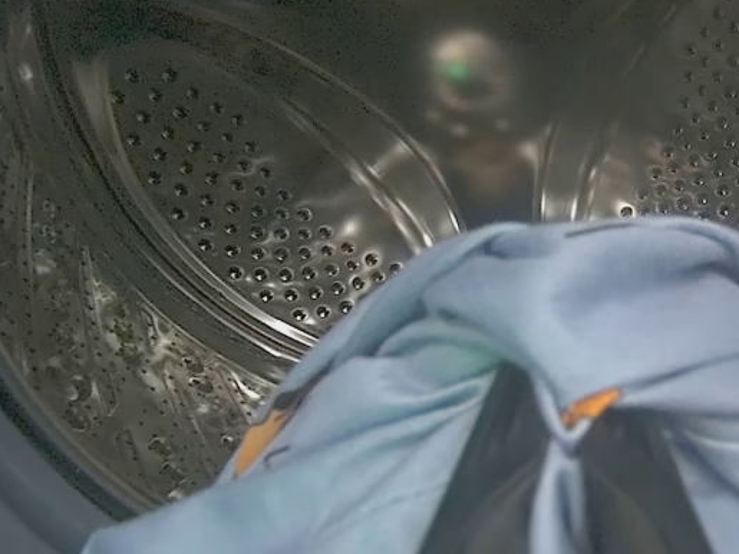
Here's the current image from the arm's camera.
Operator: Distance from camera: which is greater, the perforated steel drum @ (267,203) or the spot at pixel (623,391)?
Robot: the perforated steel drum @ (267,203)
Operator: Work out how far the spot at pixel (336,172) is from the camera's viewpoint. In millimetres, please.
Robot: ~468 mm
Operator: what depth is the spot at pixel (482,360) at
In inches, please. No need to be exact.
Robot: ~4 in
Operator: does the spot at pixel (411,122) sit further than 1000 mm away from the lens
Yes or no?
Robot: no
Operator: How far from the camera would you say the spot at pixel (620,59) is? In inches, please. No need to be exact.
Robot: ~16 in
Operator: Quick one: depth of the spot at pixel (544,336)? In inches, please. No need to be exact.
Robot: ~3 in
